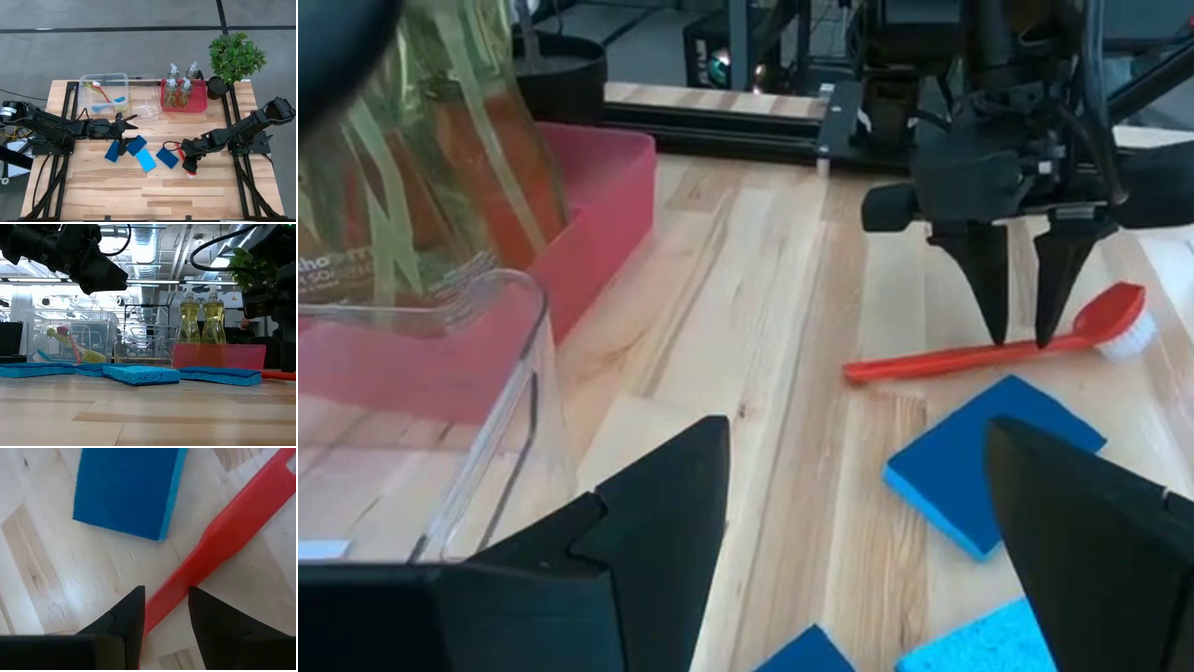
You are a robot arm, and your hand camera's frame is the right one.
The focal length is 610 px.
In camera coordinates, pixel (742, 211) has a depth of 509 mm.
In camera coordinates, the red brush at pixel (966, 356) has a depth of 350 mm.
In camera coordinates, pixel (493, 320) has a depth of 294 mm.
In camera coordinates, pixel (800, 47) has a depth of 2638 mm.
